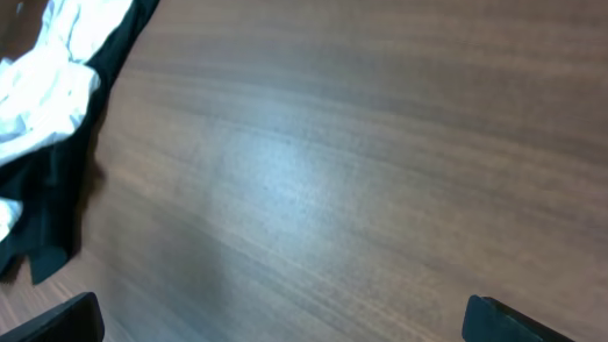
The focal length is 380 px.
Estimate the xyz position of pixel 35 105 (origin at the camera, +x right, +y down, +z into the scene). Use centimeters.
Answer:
(-36.2, -8.9, 49.2)

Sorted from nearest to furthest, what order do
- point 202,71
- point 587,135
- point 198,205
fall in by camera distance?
1. point 587,135
2. point 198,205
3. point 202,71

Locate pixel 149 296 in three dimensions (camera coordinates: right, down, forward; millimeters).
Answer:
(-149, 120, 355)

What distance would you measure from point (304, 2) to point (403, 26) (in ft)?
0.376

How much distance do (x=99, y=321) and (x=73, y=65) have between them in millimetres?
519

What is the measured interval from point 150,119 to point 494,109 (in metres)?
0.356

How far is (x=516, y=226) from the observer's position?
0.794 ft

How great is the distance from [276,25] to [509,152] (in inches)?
10.13

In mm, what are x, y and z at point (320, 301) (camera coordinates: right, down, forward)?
(12, 98, 281)

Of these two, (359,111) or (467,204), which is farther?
(359,111)

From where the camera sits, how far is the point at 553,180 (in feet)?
0.791

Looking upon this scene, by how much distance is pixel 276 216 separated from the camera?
1.053ft

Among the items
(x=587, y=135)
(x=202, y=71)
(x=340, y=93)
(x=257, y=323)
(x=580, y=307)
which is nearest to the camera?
(x=580, y=307)

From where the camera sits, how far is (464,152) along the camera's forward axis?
0.887ft

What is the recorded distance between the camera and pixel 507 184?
0.826ft

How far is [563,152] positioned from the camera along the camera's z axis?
244 millimetres

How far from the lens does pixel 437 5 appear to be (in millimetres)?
316

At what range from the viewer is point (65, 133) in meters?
0.450

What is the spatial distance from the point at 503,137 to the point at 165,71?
1.220ft

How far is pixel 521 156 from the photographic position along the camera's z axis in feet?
0.832

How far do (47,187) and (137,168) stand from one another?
0.347 ft

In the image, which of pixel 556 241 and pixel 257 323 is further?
pixel 257 323

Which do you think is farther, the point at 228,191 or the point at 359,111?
the point at 228,191
